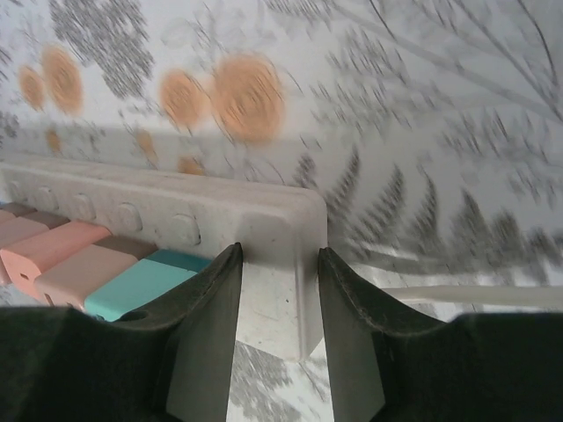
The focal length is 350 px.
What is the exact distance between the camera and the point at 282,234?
134mm

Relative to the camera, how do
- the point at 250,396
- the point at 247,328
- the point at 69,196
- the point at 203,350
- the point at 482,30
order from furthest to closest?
1. the point at 250,396
2. the point at 69,196
3. the point at 247,328
4. the point at 482,30
5. the point at 203,350

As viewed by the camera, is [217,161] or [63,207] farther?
[63,207]

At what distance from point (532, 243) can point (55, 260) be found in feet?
0.70

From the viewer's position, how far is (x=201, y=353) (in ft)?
0.25

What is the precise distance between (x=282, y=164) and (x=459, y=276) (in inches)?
3.46

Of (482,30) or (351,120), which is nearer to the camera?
(482,30)

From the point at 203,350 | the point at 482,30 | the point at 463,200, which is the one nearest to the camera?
the point at 203,350

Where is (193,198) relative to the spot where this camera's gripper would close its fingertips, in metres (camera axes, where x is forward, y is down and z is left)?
(0.006, -0.024, 0.038)

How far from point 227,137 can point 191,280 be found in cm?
8.9

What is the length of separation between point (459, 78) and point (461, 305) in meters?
0.09

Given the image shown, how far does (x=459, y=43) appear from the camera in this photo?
0.11 metres

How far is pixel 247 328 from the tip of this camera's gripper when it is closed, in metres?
0.04

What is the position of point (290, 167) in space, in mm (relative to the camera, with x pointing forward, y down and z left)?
(158, -19, -3)

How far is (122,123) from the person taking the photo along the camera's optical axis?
20.8cm

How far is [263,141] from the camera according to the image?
0.16 metres

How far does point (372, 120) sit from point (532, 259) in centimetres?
7.5

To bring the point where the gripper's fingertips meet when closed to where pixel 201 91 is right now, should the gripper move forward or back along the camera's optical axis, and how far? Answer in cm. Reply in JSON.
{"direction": "forward", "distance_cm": 1.9}

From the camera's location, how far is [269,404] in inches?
9.28

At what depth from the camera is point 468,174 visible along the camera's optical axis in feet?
0.40

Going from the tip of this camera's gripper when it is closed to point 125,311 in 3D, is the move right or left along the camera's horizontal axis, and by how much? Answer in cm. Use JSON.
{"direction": "left", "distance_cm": 6.1}

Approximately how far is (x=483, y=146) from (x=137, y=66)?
0.559 feet

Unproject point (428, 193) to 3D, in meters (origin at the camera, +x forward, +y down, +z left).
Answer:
(0.131, -0.006, -0.055)

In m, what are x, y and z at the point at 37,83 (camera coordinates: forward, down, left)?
(0.240, -0.088, 0.172)

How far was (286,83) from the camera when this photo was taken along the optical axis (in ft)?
0.47

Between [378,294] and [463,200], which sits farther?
[463,200]

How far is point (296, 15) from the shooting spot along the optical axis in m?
0.13
